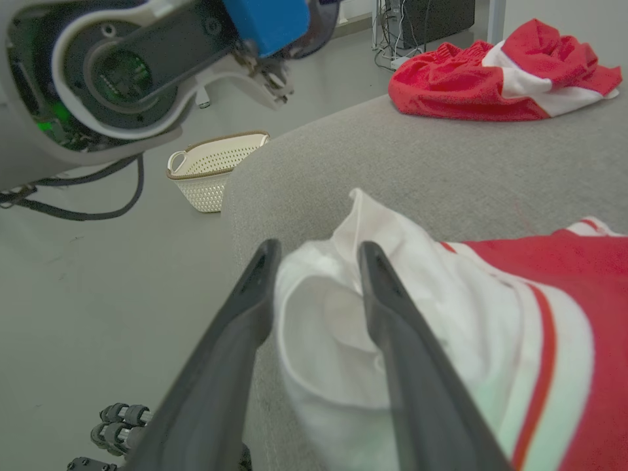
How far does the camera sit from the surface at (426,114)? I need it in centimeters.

It's 30.5 centimeters away.

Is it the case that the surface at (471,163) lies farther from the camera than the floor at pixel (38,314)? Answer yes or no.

no

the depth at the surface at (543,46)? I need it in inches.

Roughly 10.7 inches.

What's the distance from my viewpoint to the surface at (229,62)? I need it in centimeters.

That's 11.9 centimeters.

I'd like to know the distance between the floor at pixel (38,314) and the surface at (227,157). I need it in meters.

Straight line: 0.659 meters.

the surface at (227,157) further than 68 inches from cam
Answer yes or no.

no

